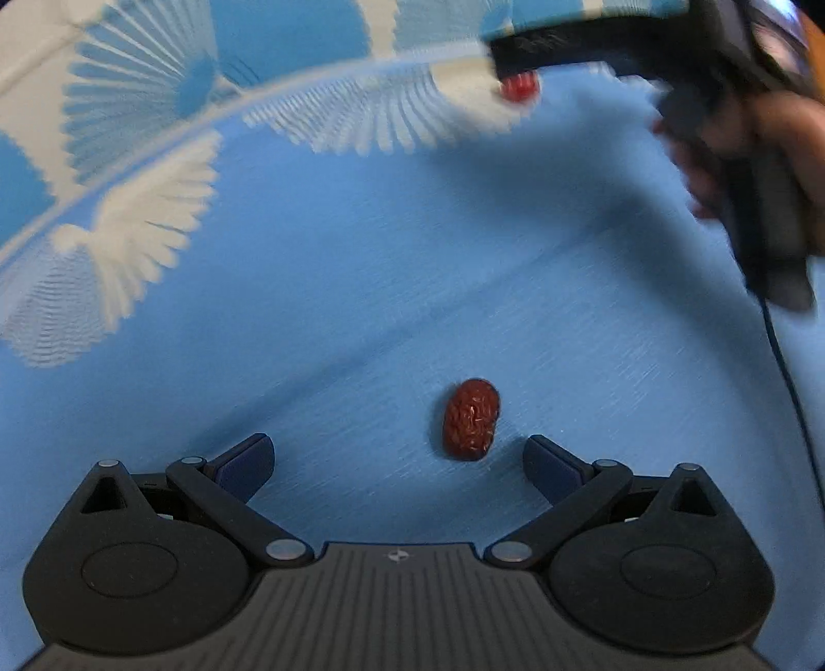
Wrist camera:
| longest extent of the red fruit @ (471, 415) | 3.0cm |
